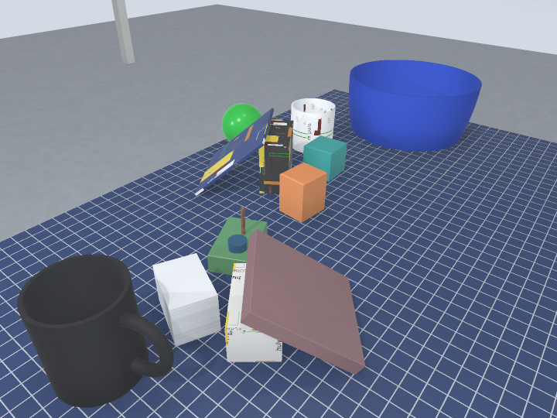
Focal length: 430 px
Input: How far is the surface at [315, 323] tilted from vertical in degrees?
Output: 57
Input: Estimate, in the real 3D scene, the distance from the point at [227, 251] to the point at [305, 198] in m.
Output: 0.117
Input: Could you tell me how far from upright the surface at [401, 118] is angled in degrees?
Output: 5
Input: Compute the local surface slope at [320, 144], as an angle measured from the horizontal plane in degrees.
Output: 0
